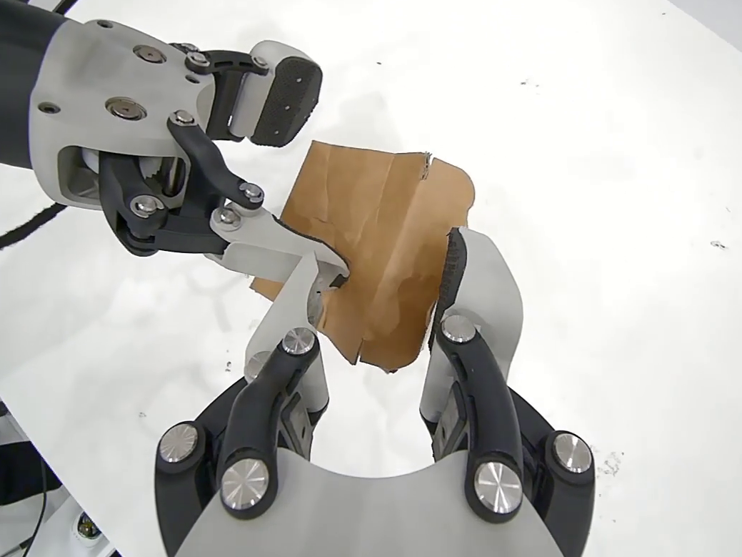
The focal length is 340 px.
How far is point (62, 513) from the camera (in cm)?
55.3
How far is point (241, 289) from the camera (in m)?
0.26
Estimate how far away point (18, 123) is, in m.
0.10
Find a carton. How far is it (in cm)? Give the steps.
Pixel: (377, 212)
Edges: (329, 340), (398, 153)
Size in pixels = sqrt((398 - 329)^2 + (340 - 153)^2) = 199 px
True size ≈ 8.4 cm
Depth = focal length * true size / size in pixels = 340 * 8.4 / 199 = 14.4 cm
